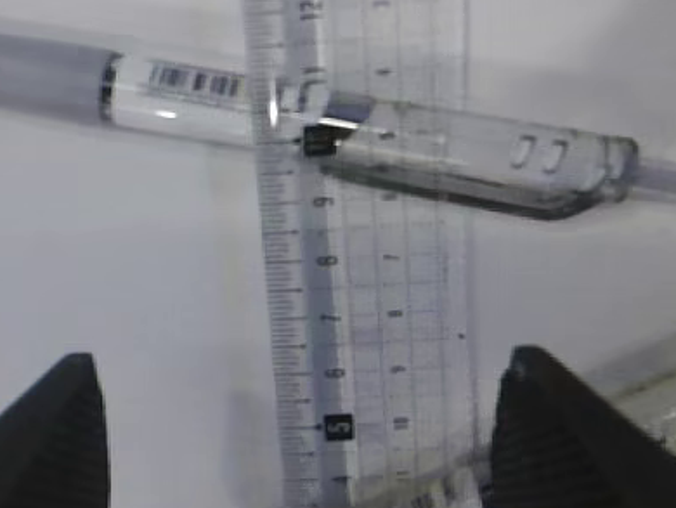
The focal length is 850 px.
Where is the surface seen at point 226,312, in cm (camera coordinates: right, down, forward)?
(-2.0, 1.1, 15.4)

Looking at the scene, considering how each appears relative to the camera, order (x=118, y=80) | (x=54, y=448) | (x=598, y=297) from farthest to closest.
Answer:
(x=598, y=297) → (x=118, y=80) → (x=54, y=448)

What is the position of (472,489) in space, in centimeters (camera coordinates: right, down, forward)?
(2.4, 4.2, 15.6)

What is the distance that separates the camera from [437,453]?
159 millimetres

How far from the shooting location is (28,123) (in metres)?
0.14

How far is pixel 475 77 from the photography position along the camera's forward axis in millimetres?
139

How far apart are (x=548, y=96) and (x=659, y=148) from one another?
0.80 inches

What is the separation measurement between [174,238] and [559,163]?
6.6 cm

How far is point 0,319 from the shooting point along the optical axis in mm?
155

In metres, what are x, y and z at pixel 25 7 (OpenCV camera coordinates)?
(-0.052, -0.041, 0.137)

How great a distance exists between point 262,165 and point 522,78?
4.5 centimetres

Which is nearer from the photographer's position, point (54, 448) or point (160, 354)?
point (54, 448)

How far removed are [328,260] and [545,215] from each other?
3.7 centimetres

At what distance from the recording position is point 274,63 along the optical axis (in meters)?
0.14

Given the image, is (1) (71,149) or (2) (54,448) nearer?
(2) (54,448)

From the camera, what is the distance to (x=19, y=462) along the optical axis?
8.8cm

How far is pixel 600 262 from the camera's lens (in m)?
0.15

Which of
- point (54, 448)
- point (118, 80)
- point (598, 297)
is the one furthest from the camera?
point (598, 297)

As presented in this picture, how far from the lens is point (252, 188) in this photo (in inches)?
5.78

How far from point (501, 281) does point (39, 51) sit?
87 millimetres

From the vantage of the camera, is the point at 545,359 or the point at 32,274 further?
the point at 32,274

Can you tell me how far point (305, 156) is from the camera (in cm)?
13.8
